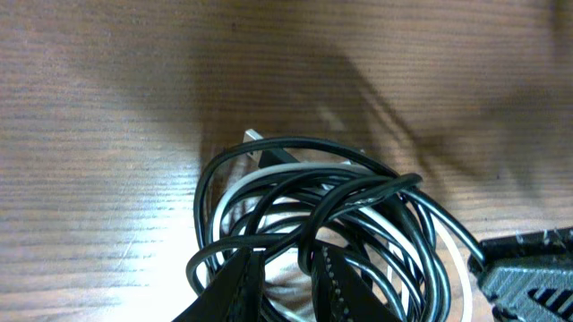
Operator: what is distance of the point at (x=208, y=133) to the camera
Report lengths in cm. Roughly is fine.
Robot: about 15 centimeters
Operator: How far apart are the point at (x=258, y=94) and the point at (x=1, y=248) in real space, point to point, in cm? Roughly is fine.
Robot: about 14 centimeters
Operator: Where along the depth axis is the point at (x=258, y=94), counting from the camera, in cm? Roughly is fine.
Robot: about 15 centimeters
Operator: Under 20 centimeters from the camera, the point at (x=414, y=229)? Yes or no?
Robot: yes
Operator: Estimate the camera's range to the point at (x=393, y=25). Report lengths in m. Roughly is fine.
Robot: about 0.16 meters
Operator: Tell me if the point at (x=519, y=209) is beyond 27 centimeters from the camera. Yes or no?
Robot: no
